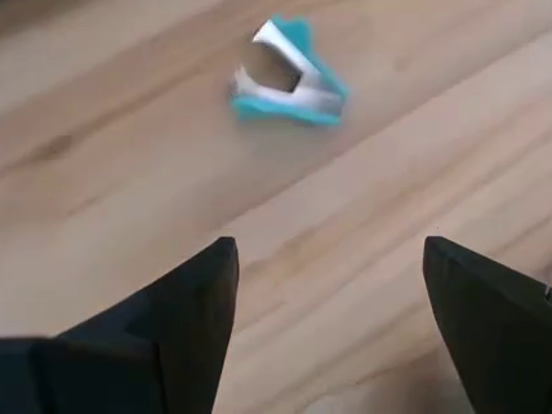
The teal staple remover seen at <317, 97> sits 107 mm from the gripper's fingertips.
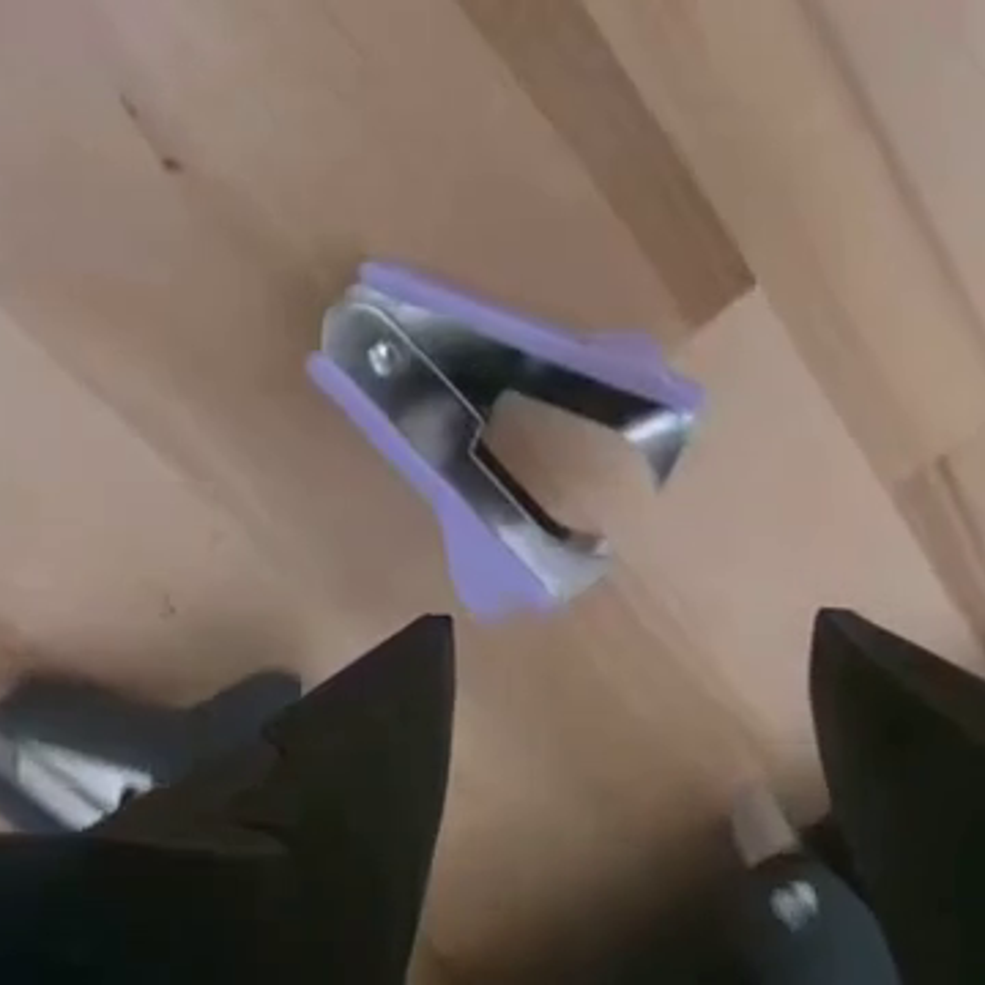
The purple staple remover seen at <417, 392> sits 55 mm from the gripper's fingertips.
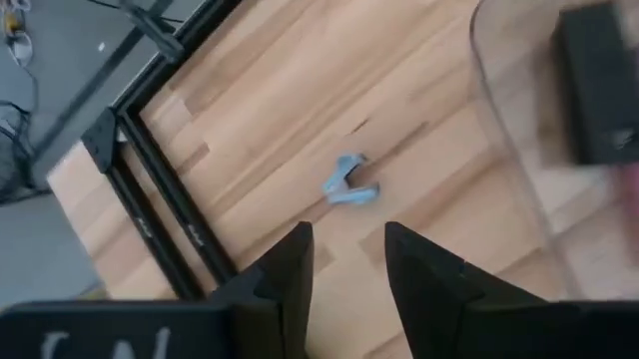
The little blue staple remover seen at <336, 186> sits 213 mm from the gripper's fingertips.
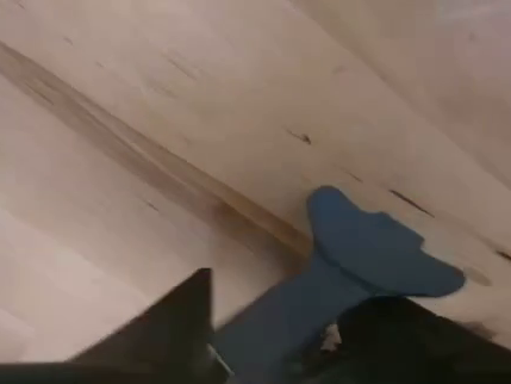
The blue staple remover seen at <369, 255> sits 30 mm from the gripper's fingertips.
